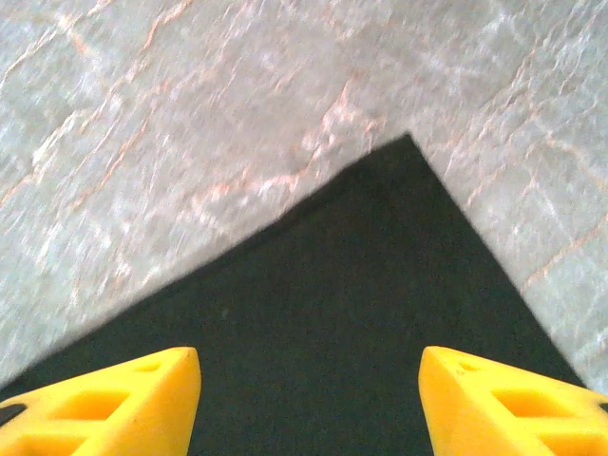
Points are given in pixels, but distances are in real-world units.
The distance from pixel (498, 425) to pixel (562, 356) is 99 millimeters.
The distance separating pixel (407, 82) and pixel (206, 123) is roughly 83 millimeters.
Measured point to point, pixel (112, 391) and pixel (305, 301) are 89 millimeters apart.
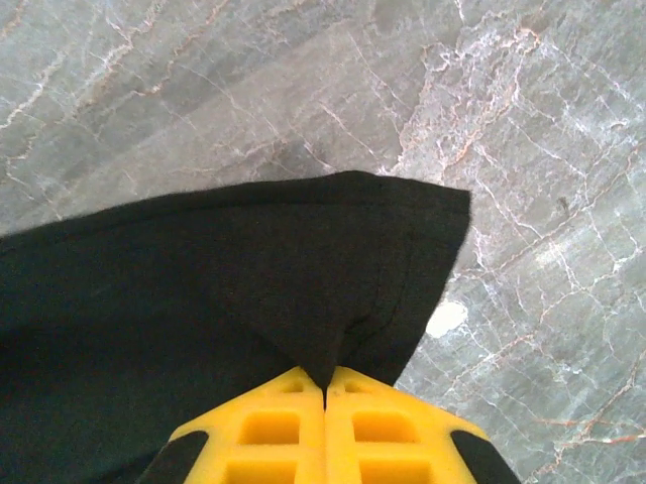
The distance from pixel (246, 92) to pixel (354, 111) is 41 millimeters.
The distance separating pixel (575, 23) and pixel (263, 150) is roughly 130 millimeters.
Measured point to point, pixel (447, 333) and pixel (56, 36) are 185 millimeters apart.
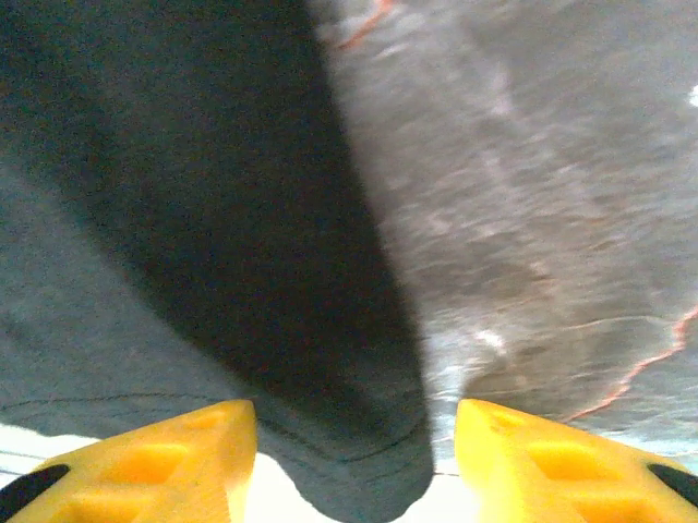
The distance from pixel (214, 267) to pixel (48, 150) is 34 millimeters.
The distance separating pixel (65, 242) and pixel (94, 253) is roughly 6 millimeters.
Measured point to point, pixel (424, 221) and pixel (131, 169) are 49 millimeters apart.
